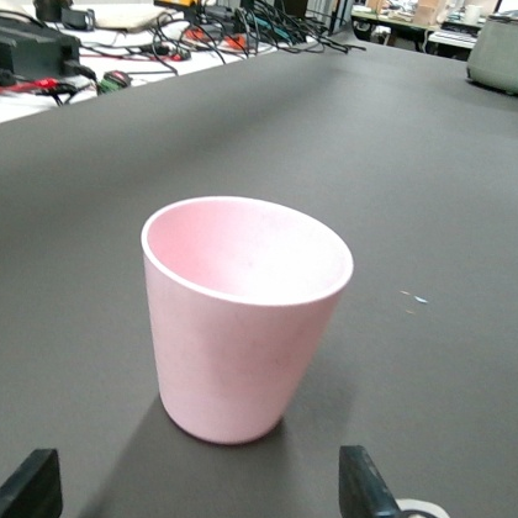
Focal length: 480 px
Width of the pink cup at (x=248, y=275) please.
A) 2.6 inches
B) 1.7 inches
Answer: A
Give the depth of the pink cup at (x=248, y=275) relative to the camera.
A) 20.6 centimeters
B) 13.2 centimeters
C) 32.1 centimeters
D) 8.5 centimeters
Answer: A
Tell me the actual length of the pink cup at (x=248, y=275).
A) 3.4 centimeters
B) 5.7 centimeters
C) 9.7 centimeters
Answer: C
